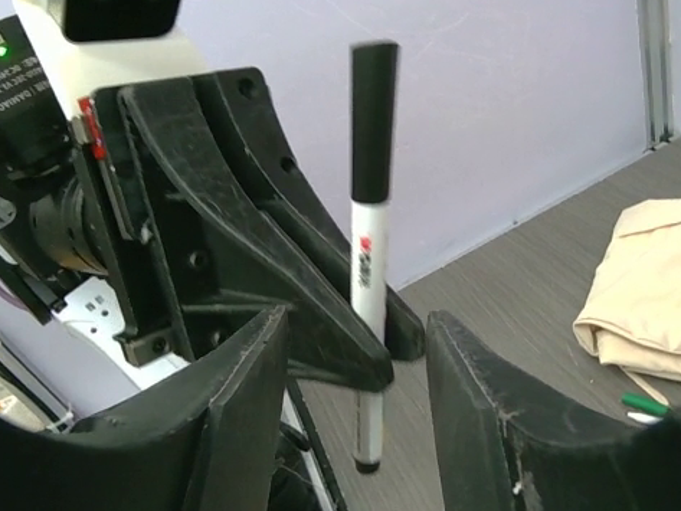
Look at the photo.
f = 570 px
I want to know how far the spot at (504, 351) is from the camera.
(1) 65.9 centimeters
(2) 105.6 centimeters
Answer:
1
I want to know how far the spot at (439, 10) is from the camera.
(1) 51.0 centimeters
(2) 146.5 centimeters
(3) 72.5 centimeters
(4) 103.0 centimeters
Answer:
3
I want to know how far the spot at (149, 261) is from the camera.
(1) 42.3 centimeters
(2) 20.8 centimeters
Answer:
2
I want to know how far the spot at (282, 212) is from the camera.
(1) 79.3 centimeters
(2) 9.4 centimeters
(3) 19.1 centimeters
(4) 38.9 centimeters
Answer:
3
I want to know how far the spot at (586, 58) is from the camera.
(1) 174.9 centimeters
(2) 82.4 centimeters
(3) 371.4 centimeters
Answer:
2
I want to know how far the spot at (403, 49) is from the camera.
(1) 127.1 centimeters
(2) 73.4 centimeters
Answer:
2
